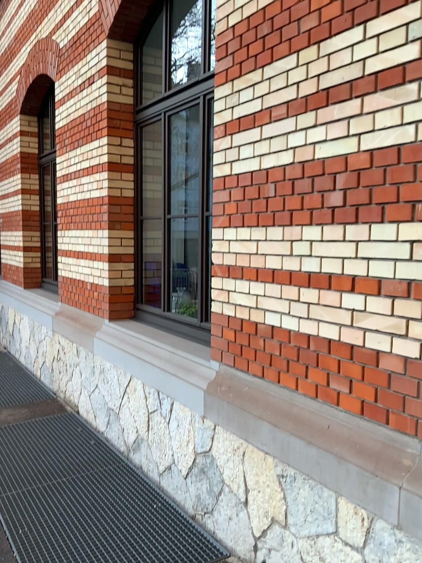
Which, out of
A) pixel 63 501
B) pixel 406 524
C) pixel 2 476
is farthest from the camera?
pixel 2 476

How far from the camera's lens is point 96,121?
4767 millimetres

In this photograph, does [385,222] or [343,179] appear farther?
[343,179]

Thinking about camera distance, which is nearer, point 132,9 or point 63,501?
point 63,501

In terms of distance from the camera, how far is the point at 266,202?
8.85ft

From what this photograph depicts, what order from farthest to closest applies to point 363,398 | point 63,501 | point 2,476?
point 2,476 → point 63,501 → point 363,398

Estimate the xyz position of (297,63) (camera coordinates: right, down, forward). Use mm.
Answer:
(390, -988, 2456)

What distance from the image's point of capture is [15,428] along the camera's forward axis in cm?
447

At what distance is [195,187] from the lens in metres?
3.83

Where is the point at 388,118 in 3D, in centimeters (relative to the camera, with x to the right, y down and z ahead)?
(66, -61, 203)

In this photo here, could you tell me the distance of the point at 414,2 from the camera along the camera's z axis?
1933mm

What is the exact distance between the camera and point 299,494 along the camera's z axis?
93.8 inches

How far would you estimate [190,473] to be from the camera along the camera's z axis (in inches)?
129

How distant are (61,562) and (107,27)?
3.95 m

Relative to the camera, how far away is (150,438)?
12.3 ft

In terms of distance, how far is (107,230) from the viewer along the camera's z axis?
4741 millimetres

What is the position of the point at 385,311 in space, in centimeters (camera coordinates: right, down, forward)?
(67, 12, 208)

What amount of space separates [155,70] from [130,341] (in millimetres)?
2206

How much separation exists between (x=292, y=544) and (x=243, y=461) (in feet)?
1.50

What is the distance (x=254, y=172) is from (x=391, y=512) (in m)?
1.67

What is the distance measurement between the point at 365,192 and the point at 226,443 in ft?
5.06

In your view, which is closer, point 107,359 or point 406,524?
point 406,524

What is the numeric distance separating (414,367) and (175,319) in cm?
246
